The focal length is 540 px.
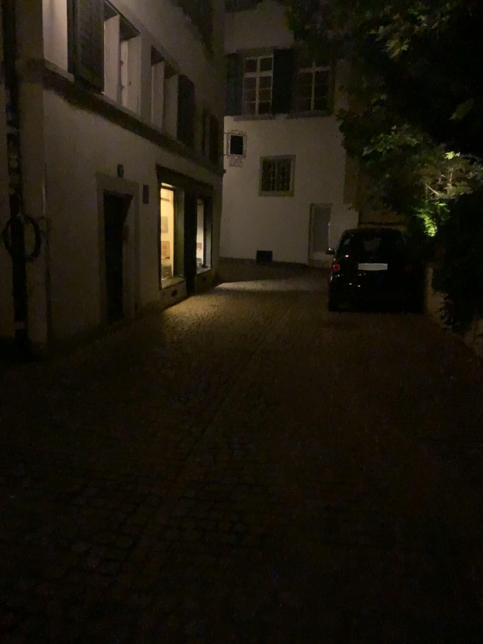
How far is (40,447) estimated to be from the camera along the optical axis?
141 inches

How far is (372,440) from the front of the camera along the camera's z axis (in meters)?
3.86

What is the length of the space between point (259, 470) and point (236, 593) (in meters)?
1.18

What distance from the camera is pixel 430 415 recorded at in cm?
437

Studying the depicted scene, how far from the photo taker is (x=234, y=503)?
299 centimetres

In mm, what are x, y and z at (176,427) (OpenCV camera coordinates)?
(-487, 853, 4066)

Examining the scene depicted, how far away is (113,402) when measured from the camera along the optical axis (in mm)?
4527

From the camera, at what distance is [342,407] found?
4570 mm

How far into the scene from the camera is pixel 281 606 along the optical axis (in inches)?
85.9

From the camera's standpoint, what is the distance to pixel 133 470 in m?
3.34

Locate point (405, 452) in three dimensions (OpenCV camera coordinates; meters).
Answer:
(1.12, 0.93, 3.64)

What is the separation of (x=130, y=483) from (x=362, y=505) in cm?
134

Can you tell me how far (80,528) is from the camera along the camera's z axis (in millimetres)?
2695

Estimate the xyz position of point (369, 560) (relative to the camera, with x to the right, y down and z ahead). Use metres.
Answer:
(0.59, 1.13, 2.47)
